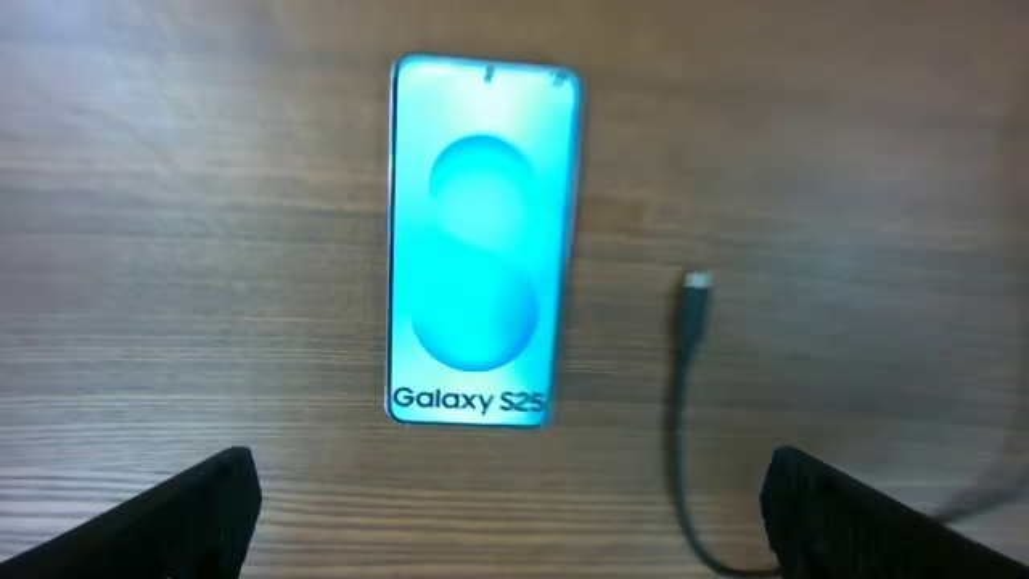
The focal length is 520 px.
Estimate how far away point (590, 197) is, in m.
0.213
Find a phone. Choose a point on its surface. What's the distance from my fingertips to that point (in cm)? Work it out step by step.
Where the fingertips would meet: at (510, 475), depth ≈ 9.5 cm
Phone: at (484, 131), depth ≈ 19.5 cm
Forward = object depth - fingertip depth = 19.5 - 9.5 = 10.0 cm
Right of the fingertips ≈ -1.1 cm
Down from the fingertips ≈ -9.4 cm
Straight-line distance = √(forward² + right² + down²) = √(10.0² + (-1.1)² + (-9.4)²) = 13.8 cm
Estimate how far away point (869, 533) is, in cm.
6.9
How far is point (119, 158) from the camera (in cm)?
19.3
